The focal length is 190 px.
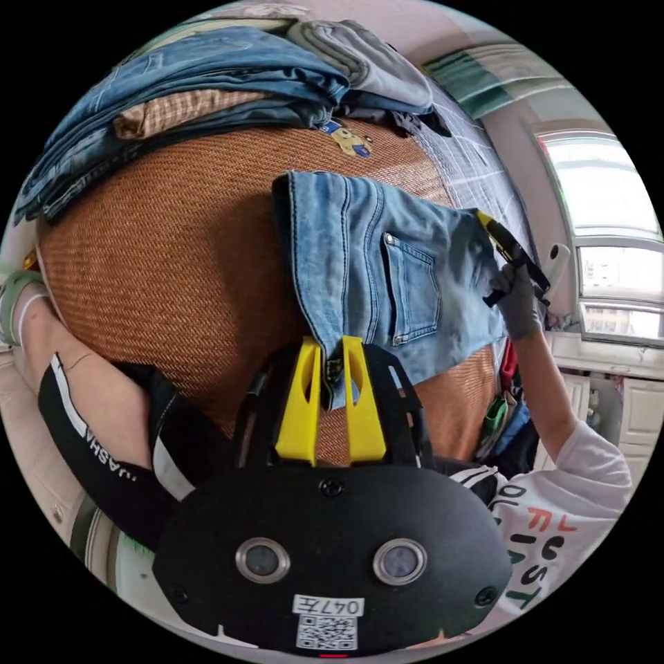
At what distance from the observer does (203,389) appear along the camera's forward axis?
243mm

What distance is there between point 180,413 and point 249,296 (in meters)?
0.187

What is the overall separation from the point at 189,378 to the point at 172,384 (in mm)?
27

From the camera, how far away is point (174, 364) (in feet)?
0.717

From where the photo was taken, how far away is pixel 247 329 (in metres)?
0.267

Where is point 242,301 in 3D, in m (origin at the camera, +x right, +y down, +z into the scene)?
(-0.133, -0.054, 0.258)

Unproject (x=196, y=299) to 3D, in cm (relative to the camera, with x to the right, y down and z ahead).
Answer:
(-19.2, -5.6, 22.6)

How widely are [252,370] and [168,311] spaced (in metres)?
0.151

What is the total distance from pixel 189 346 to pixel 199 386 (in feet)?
0.198

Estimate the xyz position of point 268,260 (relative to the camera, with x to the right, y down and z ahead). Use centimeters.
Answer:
(-10.0, -11.9, 26.8)

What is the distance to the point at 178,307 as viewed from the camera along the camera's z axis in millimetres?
214

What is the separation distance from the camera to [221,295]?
243mm

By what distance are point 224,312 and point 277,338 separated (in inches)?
3.44

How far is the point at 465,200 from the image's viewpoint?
0.593 meters

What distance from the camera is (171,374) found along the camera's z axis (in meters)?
0.216

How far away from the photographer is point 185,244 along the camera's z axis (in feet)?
0.667

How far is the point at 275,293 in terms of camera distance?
28.0 centimetres

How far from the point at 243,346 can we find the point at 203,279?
0.113m
